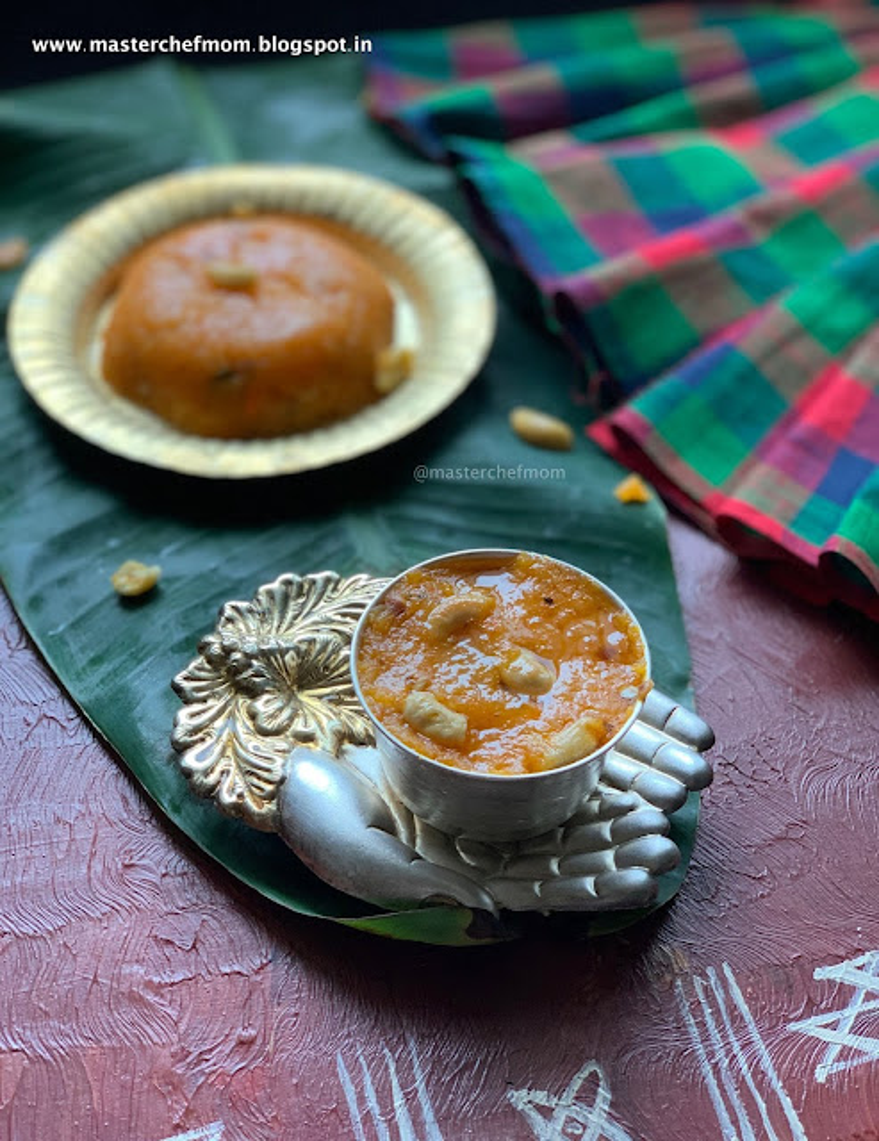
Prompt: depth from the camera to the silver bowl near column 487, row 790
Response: 0.443 m.

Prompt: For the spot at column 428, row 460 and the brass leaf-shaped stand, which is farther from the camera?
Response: The spot at column 428, row 460 sits farther back.

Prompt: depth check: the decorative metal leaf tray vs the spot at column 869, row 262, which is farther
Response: The spot at column 869, row 262 sits farther back.

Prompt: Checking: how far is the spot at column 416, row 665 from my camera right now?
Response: The camera is 0.470 m from the spot at column 416, row 665.

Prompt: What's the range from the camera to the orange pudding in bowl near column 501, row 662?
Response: Its depth is about 0.467 m.

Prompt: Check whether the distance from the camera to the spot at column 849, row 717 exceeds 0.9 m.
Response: no

